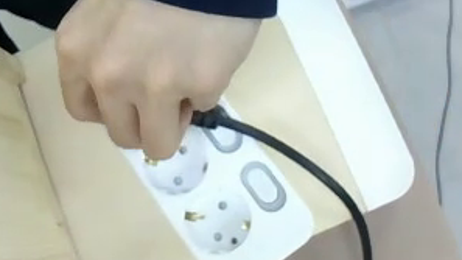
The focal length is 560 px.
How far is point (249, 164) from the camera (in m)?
0.323
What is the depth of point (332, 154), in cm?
35.8
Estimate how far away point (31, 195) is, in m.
0.326
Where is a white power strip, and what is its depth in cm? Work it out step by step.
Position in the image: (226, 198)
Edge pixels: (174, 227), (269, 158)
Size in the image = sqrt((269 - 174)^2 + (227 - 158)^2) = 117 px
Actual size: about 6.7 cm
Depth = focal length * actual size / size in the image = 560 * 6.7 / 117 = 32.1 cm
